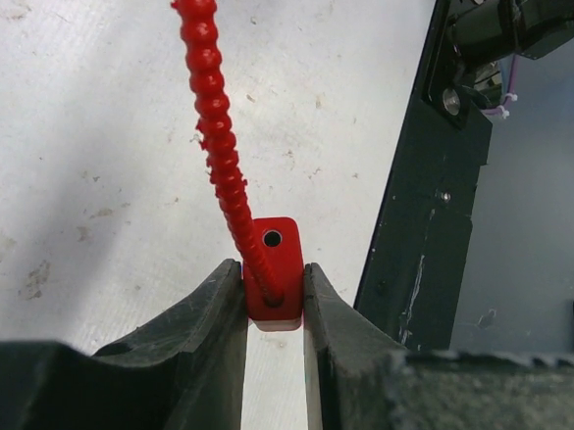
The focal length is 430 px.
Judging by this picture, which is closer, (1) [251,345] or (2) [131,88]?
(2) [131,88]

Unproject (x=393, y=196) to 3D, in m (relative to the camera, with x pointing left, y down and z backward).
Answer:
(-0.100, -0.017, -0.399)

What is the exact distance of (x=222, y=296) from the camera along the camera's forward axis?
0.350ft

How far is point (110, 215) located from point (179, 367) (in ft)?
0.687

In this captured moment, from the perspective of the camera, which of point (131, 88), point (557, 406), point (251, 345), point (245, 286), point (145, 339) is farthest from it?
point (251, 345)

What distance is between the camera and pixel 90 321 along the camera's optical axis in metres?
0.240

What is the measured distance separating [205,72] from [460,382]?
6.3cm

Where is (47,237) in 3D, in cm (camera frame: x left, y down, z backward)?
(13.1, 1.2, -23.2)

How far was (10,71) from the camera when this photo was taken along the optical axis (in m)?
0.229

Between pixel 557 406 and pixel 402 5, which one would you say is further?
pixel 402 5

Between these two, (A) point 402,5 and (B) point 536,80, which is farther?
(B) point 536,80

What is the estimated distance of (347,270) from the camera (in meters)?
0.357

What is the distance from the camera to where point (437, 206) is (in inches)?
17.07

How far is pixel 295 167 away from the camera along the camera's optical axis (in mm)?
337

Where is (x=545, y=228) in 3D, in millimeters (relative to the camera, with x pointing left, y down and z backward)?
(-351, 19, -572)

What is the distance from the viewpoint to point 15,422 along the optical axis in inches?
1.25

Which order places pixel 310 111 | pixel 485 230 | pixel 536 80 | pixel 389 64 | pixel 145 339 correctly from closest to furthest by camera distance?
pixel 145 339 < pixel 310 111 < pixel 389 64 < pixel 485 230 < pixel 536 80

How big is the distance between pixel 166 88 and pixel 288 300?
0.204m

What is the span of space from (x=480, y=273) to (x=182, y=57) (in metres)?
0.379

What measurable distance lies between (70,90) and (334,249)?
22.0 cm

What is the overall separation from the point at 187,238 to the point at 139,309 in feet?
0.174

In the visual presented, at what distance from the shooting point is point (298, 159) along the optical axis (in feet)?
1.113

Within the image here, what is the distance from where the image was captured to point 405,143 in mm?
416
